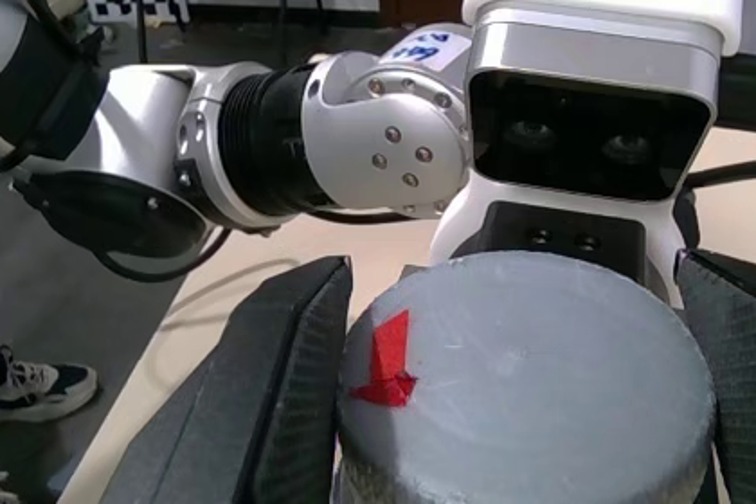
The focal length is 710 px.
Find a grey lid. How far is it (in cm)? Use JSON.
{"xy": [555, 422], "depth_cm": 7.5}
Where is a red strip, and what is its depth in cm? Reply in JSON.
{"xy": [391, 386], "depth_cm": 8.0}
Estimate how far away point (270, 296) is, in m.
0.084
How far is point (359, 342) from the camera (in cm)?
8.5
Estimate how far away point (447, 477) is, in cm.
7.0
